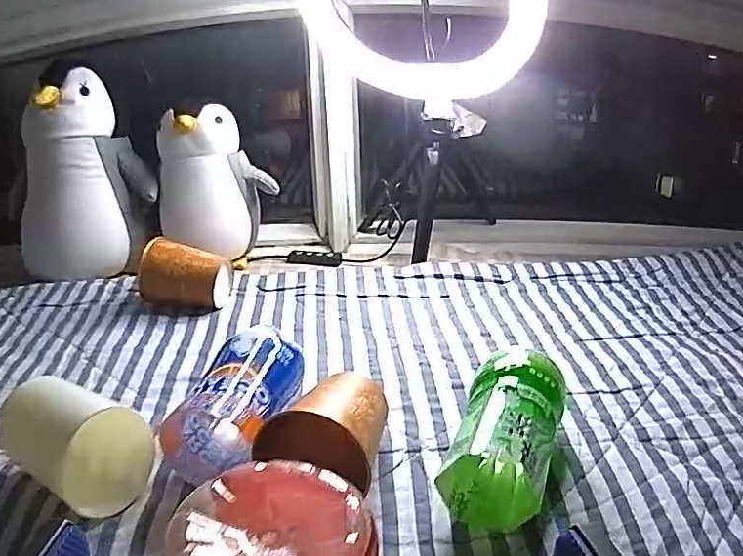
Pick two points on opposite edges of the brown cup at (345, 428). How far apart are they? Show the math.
Real size ≈ 5.9 cm
Endpoints: (285, 410), (380, 439)
Size in the image = sqrt((380 - 285)^2 + (439 - 410)^2) = 99 px
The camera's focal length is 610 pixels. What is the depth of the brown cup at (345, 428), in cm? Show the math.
Depth = focal length * real size / size in the image = 610 * 5.9 / 99 = 36.4 cm
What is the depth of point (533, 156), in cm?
76.9
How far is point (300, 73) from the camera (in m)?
0.730
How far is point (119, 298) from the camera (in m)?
0.661
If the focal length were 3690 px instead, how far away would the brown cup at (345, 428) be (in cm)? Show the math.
Depth = focal length * real size / size in the image = 3690 * 5.9 / 99 = 219.9 cm
